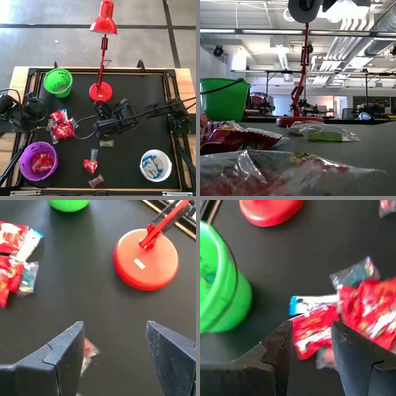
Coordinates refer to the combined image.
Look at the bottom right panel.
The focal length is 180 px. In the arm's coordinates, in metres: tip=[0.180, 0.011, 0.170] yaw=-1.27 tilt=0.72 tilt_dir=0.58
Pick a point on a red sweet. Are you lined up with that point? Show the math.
Red sweet: pixel (310, 335)
Spot straight below the gripper: (331, 349)
Gap right in the image: about -0.031 m
Gap up in the image: about 0.021 m
Image right, in the arm's axes = (cos(yaw), sin(yaw)) = (cos(-1.27), sin(-1.27)) = (0.296, -0.955)
Image up, in the arm's axes = (-sin(yaw), cos(yaw)) = (0.955, 0.296)
Move = gap right * image right + gap up * image up = -0.031 * (0.296, -0.955) + 0.021 * (0.955, 0.296) = (0.011, 0.036) m
Goal = tip + move = (0.180, 0.011) + (0.011, 0.036) = (0.191, 0.047) m
Distance to move = sqrt(0.011^2 + 0.036^2) = 0.038 m
Lined up (within 0.02 m)? 0.038 >= 0.02, so no
